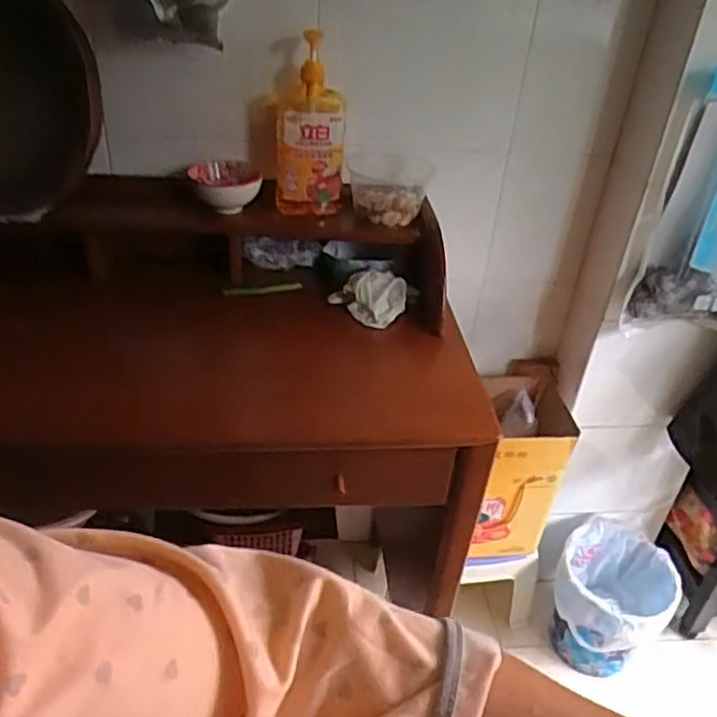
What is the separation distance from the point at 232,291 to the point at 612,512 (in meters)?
0.956

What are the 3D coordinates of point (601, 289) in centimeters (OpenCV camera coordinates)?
(45.8, -13.0, 127.5)

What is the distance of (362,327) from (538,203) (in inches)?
18.49

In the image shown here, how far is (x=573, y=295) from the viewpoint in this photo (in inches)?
53.62

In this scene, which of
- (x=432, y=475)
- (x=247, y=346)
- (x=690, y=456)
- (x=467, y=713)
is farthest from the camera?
(x=690, y=456)

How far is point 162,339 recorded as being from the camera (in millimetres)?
1049

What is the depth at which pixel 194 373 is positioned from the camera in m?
1.042

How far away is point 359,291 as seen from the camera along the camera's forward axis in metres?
1.046

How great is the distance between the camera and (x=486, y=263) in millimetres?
1330

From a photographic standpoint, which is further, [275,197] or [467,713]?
[275,197]

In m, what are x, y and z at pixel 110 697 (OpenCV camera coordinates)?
(-0.080, 0.109, 0.217)

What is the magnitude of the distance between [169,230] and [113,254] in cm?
9.5

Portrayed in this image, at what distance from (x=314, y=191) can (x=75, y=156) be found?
1.222 ft

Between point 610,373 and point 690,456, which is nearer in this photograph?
point 690,456

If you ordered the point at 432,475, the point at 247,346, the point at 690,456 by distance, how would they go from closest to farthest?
the point at 432,475 < the point at 247,346 < the point at 690,456

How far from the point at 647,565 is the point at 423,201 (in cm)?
88.7

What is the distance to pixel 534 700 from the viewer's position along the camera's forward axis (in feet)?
0.869

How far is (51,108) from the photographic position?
0.983 metres

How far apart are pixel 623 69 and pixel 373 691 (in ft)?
3.672

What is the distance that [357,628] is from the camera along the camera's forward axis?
268 millimetres

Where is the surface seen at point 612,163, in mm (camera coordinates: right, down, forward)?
(464, -357, 1235)

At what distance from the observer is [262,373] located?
1.058m

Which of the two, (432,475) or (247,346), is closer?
(432,475)
